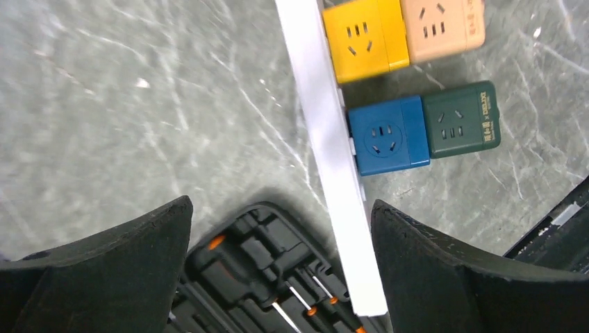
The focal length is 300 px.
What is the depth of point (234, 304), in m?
0.358
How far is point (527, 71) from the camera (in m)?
0.282
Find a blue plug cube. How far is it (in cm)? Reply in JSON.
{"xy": [387, 123], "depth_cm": 24.8}
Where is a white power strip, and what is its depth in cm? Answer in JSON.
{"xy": [312, 93], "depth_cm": 23.6}
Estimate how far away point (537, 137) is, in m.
0.294
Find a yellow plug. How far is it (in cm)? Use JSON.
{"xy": [364, 24], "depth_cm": 23.4}
